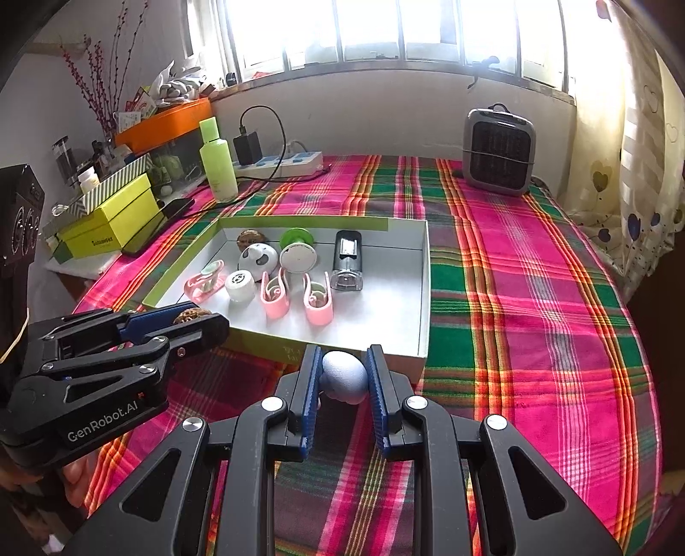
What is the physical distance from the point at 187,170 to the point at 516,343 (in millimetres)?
736

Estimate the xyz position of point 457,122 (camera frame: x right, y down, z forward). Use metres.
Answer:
(0.265, -0.373, 0.467)

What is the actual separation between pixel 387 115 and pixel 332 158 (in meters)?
0.17

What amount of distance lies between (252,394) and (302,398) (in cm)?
10.5

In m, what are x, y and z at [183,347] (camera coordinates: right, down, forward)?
(-0.076, 0.029, 0.109)

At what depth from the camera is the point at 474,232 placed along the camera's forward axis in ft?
0.88

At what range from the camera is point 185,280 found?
24.7 cm

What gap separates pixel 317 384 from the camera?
0.319 feet

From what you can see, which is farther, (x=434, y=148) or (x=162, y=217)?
(x=434, y=148)

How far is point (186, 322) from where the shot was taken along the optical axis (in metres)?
0.12

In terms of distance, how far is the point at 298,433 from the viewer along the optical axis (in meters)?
0.07

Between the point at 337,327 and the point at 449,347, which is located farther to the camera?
the point at 337,327

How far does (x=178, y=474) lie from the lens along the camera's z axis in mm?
44

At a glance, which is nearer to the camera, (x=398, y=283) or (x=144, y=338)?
(x=144, y=338)

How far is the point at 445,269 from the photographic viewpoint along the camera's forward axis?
234 mm

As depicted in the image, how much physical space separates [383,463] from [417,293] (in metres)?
0.14

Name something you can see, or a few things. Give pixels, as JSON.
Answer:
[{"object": "walnut", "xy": [190, 315]}]

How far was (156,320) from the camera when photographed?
0.13 meters
